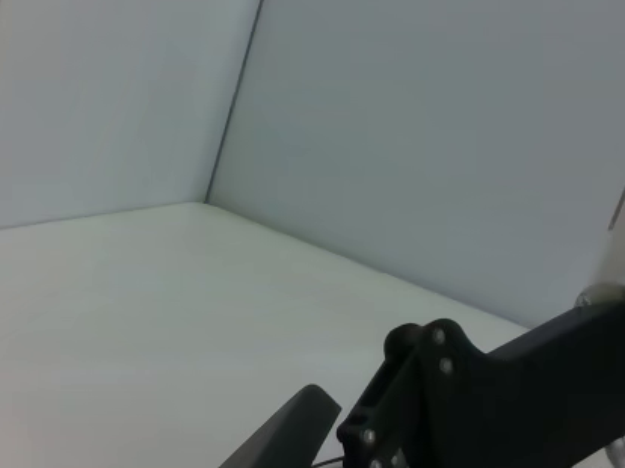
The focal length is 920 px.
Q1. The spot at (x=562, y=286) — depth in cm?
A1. About 89.3 cm.

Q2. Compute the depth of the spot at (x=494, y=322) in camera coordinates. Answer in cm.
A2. About 88.1 cm.

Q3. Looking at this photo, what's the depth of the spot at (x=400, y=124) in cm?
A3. About 91.8 cm.

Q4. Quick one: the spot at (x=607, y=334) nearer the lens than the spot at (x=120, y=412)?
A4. Yes.

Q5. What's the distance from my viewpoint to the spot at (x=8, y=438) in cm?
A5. About 40.6 cm.

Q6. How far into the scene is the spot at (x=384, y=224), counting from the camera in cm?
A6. About 93.5 cm.

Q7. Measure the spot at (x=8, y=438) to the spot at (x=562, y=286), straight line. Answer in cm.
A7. About 61.4 cm.

